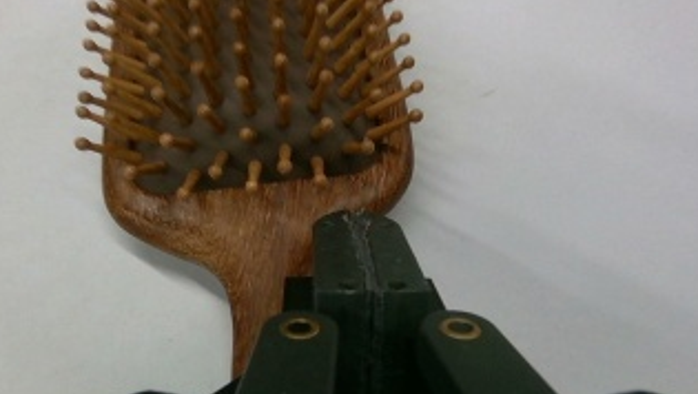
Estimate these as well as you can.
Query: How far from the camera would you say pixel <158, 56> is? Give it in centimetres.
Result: 9.8
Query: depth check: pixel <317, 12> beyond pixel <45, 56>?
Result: no
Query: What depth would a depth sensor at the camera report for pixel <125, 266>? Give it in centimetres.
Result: 12.5
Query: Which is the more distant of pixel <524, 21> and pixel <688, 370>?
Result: pixel <524, 21>
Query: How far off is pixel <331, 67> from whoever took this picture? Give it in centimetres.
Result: 10.8
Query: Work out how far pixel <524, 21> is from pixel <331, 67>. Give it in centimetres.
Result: 9.6
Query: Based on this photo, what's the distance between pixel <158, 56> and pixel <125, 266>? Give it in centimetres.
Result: 5.9
